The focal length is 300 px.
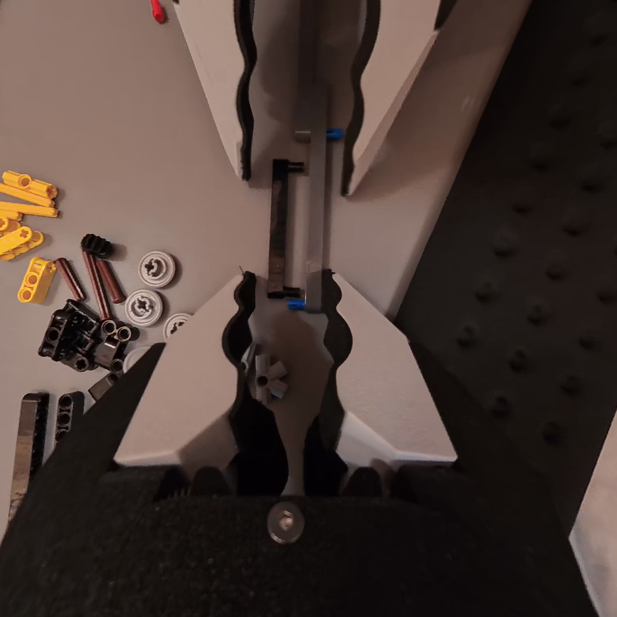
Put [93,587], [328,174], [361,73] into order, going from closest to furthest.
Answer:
1. [93,587]
2. [361,73]
3. [328,174]

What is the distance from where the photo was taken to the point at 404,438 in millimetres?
68

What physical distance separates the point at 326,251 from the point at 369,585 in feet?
0.432

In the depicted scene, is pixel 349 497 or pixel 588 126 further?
pixel 588 126

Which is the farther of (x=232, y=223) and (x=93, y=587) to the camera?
(x=232, y=223)

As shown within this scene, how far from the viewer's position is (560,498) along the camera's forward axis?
13.0 cm

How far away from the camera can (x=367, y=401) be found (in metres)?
0.076

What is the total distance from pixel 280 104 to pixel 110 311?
0.458 ft

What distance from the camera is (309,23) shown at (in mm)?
160

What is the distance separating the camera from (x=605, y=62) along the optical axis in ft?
0.481

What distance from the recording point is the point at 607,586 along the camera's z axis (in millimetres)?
145

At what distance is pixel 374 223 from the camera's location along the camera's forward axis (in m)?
0.158

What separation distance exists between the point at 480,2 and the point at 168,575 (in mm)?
264

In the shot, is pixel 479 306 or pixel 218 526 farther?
pixel 479 306

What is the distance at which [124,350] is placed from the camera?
0.147 meters

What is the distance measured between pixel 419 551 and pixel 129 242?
0.168 meters

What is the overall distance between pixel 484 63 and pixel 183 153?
166 mm

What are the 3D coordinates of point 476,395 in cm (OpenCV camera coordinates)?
(7.1, 3.7, 13.3)

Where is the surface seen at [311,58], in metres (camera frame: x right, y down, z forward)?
(0.001, -0.131, 0.159)

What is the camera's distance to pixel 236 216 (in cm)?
15.6

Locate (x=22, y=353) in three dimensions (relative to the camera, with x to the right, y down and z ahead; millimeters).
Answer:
(-146, 23, 145)

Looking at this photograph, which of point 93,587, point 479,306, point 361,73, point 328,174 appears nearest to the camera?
point 93,587

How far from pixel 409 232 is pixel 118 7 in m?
0.201
